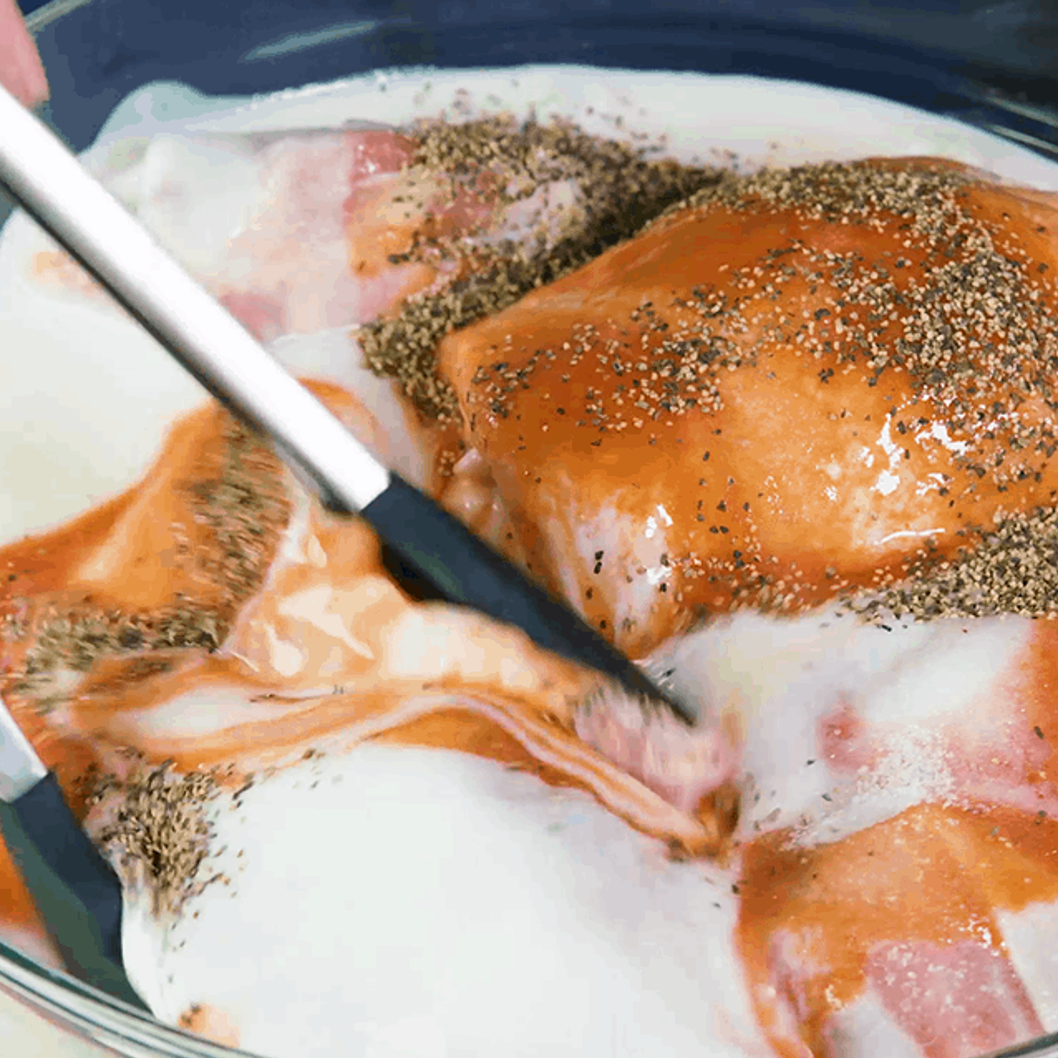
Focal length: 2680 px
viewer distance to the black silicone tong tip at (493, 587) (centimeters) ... 35.5
